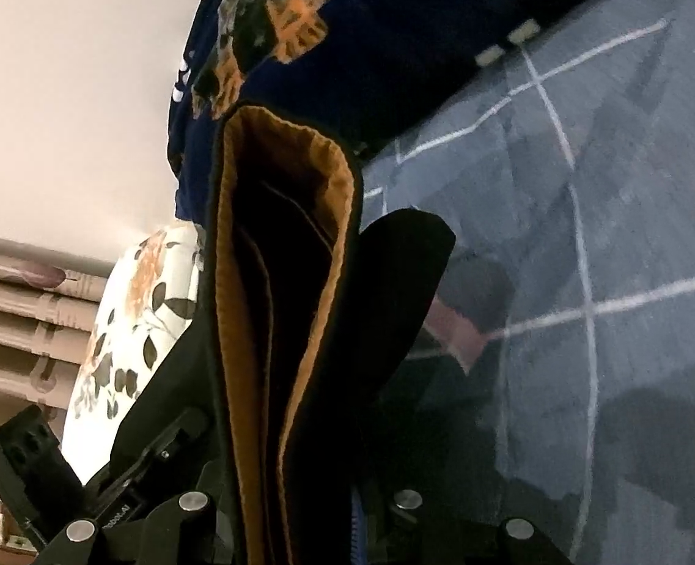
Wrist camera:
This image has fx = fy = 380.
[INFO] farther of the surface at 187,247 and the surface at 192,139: The surface at 187,247
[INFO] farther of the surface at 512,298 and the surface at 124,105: The surface at 124,105
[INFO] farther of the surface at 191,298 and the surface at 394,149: The surface at 191,298
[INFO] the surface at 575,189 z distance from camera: 13.9 cm
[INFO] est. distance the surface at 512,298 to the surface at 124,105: 57.1 cm
